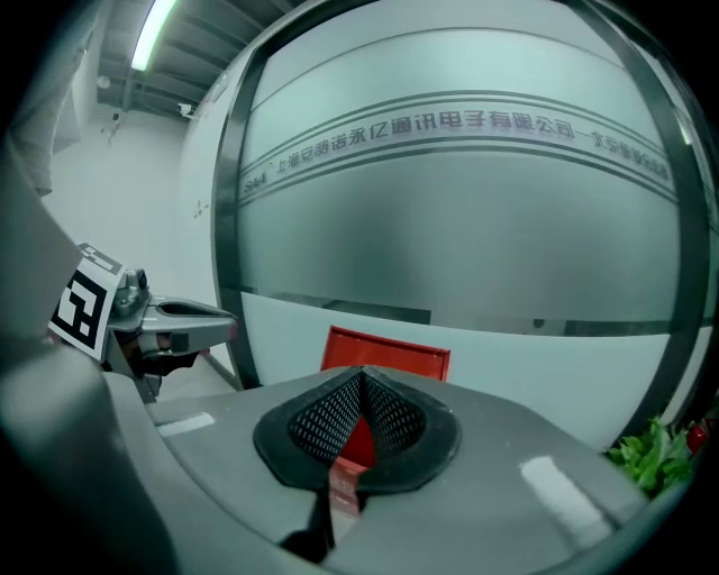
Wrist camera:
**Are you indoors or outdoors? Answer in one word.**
Indoors

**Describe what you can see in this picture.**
A fisheye view over your grey and black gripper shows a red object just beyond it, a frosted glass partition with Chinese lettering, another grey device with a black-and-white square marker on the left, and some green leaves at the lower right.

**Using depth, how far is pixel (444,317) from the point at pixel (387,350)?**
Approx. 0.186 m

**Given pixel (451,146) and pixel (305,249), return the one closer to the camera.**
Pixel (451,146)

